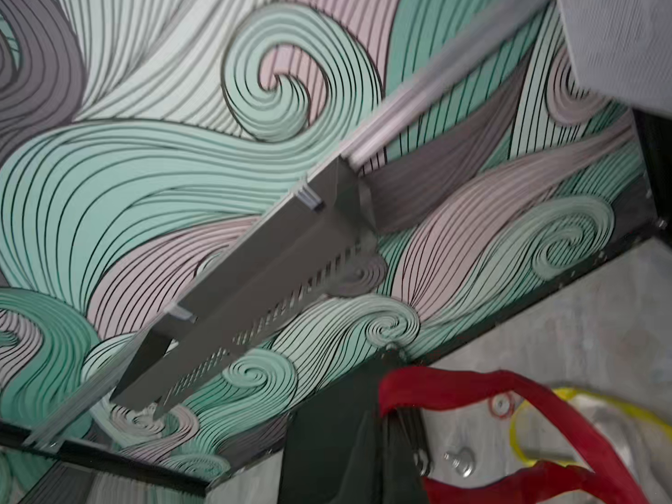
**How far from the camera would you say the spot at (x=304, y=397) is? Tell me briefly.**
It's 70.0 centimetres away.

**How far from the camera would you say the spot at (x=625, y=216) is? Tell me briefly.**
It's 42.8 centimetres away.

**How far from the camera would you say the spot at (x=242, y=322) is? Tell me briefly.**
It's 34.3 centimetres away.

**How far from the camera would you say the spot at (x=275, y=229) is? Tell me briefly.**
It's 42.3 centimetres away.

